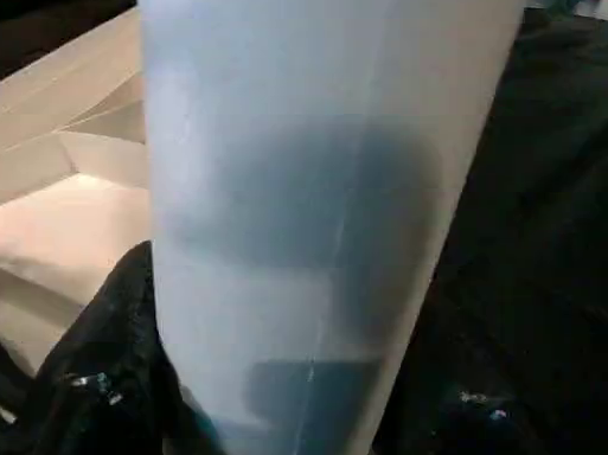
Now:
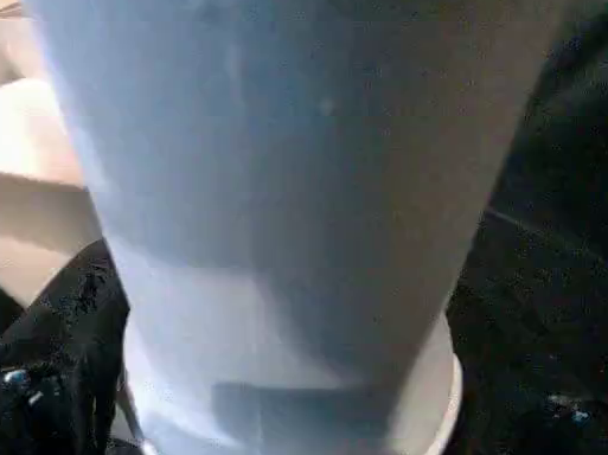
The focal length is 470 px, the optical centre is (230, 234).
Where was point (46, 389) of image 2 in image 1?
on the gripper
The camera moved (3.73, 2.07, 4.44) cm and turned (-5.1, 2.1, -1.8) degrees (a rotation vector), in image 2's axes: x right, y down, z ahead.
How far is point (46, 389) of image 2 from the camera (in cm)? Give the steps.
In image 1: it moves with the camera, so can't triangulate
Depth ≈ 6.5 cm
